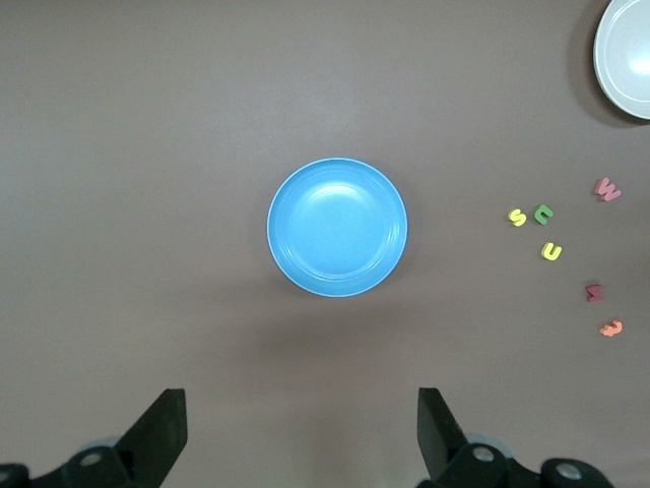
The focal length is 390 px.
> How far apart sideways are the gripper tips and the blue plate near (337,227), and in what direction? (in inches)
right by 0.9 inches
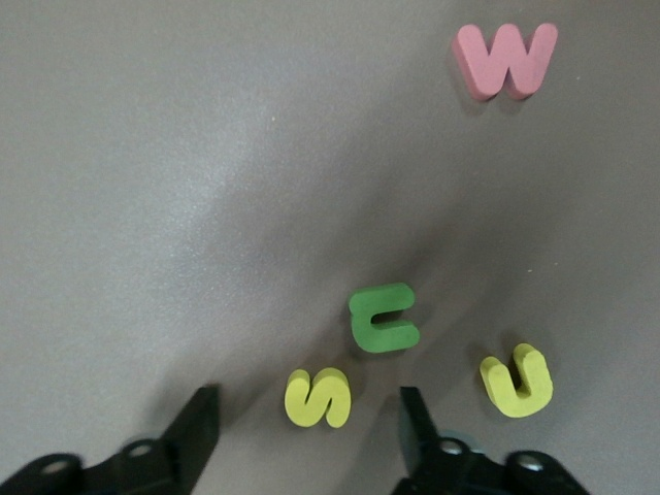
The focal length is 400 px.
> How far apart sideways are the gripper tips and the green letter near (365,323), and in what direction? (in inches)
right by 0.9 inches
